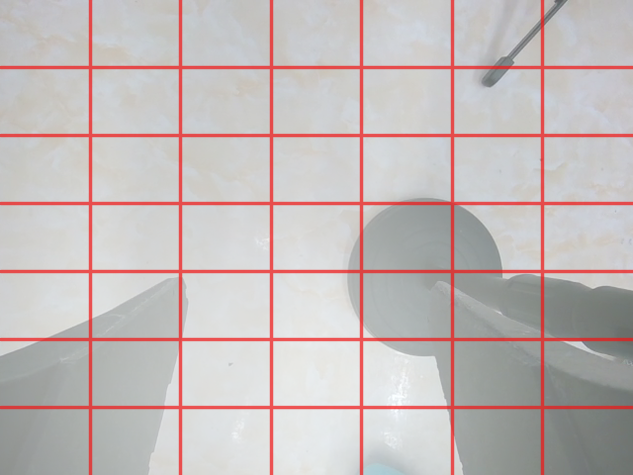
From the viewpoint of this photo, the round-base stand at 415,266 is 28.8cm away.
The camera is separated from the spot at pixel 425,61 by 30.4cm.
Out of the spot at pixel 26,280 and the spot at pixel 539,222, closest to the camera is the spot at pixel 26,280.
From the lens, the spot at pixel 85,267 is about 26.7cm away.
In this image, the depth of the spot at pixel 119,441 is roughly 9.7cm.
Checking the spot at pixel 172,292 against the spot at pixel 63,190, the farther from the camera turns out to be the spot at pixel 63,190.
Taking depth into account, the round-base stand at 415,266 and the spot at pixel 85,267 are 21.5cm apart.
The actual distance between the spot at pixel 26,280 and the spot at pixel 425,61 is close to 30.4cm.
